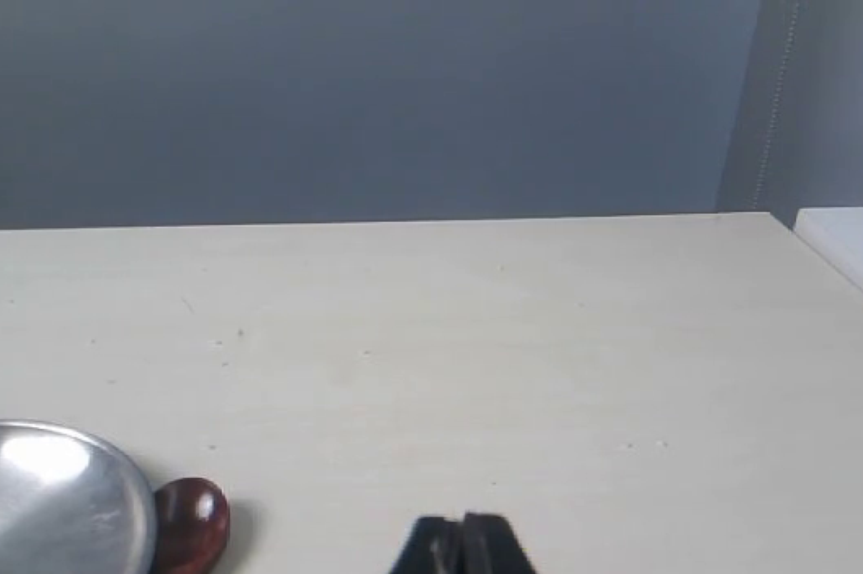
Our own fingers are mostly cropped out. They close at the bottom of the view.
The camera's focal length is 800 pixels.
In the gripper's forward direction, the gap from the tips to the dark reddish wooden spoon at pixel 193,504 measures 0.216 m.
To reach the dark reddish wooden spoon at pixel 193,504, the hand has to go left.
